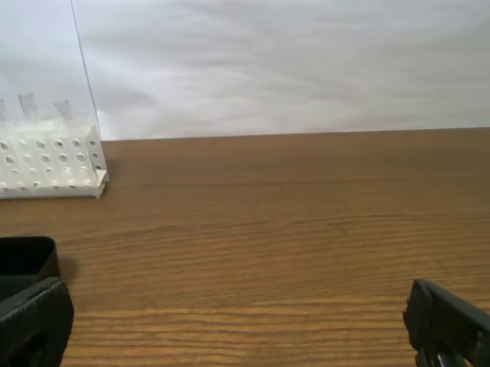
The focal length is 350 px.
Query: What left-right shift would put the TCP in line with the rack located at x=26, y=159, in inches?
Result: Close to 11.3 inches to the left.
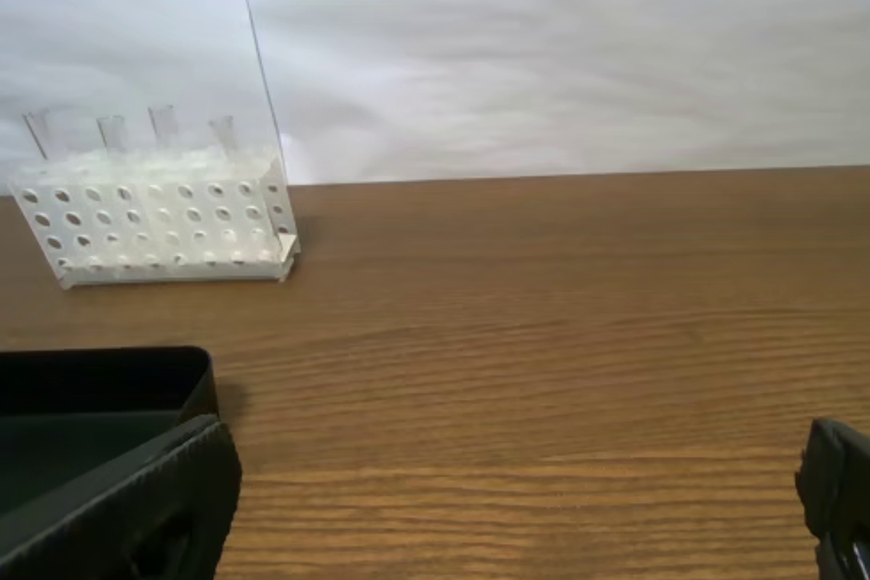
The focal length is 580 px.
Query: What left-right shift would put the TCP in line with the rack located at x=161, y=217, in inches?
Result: Close to 11.3 inches to the left.
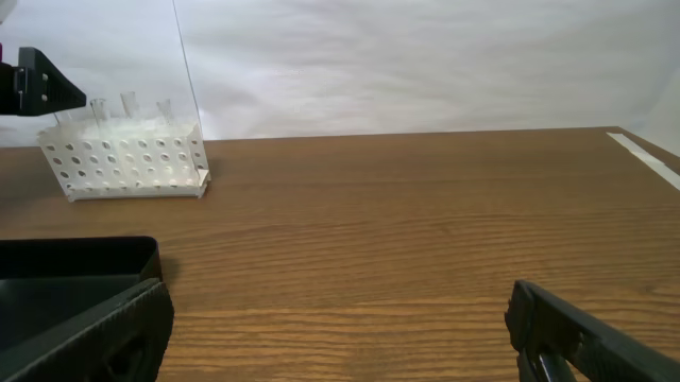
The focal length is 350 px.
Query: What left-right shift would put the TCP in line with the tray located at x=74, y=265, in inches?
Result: Close to 10.4 inches to the left.
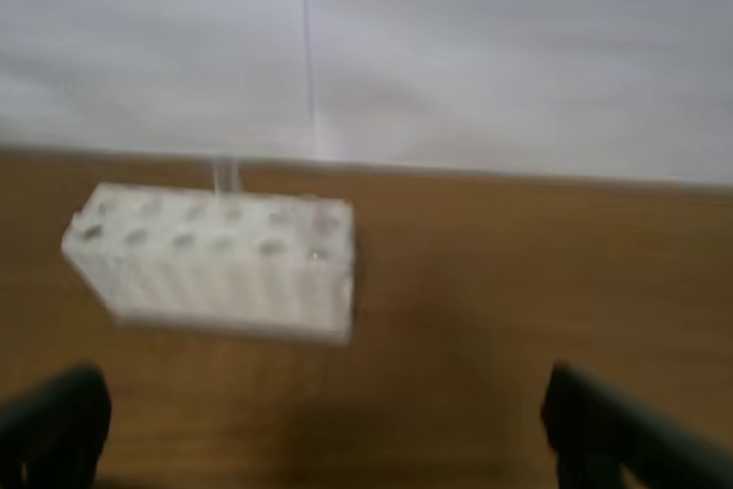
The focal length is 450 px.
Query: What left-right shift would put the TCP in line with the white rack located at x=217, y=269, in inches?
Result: Close to 3.2 inches to the left.
